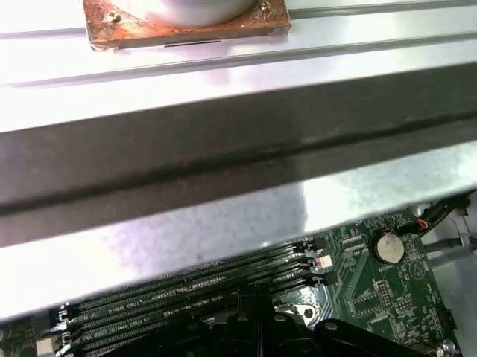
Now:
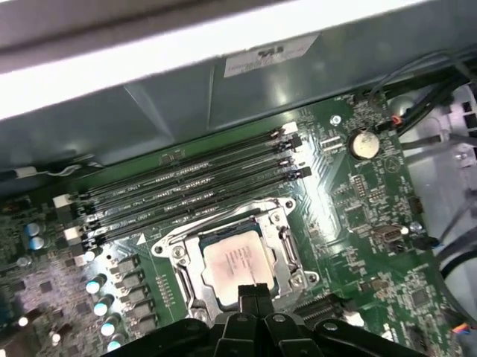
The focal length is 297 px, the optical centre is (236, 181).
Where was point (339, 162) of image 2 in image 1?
[362, 265]
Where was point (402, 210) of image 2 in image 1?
[431, 324]
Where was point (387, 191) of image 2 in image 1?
[414, 301]
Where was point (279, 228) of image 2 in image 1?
hidden
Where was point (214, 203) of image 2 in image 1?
[223, 309]
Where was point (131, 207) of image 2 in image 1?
[124, 309]
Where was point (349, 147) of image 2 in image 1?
[373, 249]
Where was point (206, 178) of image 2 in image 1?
[217, 277]
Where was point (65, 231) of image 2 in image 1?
[38, 343]
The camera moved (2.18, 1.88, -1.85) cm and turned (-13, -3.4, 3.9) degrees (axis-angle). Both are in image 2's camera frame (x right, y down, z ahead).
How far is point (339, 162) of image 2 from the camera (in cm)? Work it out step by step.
Match in image 1: (362, 265)
Lens distortion: small
With the camera's turn undone = (362, 265) rotated by (13, 3.4, -3.9) degrees = (382, 188)
Shift in x = 382 - 339 = 43 px
Pixels from centre = 382 - 236 = 146 px
Depth = (focal length * move right - pixels from centre * move ahead) / shift = (297 * 2.18 - 146 * (-1.85)) / 43 = (647.46 - (-270.1)) / 43 = 917.56 / 43 = 21.3 cm
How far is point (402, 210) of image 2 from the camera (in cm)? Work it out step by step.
Match in image 1: (431, 324)
Lens distortion: small
With the camera's turn undone = (431, 324) rotated by (13, 3.4, -3.9) degrees = (448, 239)
Shift in x = 448 - 402 = 46 px
Pixels from centre = 448 - 236 = 212 px
Depth = (focal length * move right - pixels from centre * move ahead) / shift = (297 * 2.18 - 212 * (-1.85)) / 46 = (647.46 - (-392.2)) / 46 = 1039.66 / 46 = 22.6 cm
